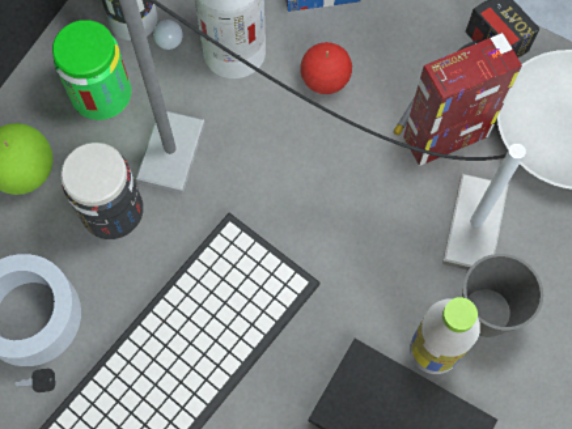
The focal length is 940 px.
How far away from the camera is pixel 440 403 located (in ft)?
3.199

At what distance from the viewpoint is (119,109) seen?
109.6cm

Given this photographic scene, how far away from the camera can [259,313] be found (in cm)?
101.0

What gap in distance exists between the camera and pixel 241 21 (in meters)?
1.009

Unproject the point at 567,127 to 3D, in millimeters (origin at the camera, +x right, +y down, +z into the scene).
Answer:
(323, -100, 1098)

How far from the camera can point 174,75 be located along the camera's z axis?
1127mm

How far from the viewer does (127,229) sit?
1.039 m

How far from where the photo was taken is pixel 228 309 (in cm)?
101.1

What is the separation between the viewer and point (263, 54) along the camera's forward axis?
112.1 centimetres

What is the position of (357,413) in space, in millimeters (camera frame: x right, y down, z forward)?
(74, 205, 971)

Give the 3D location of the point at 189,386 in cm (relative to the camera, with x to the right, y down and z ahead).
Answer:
(-10.2, 18.1, 98.3)

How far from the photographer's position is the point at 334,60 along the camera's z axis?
1071mm
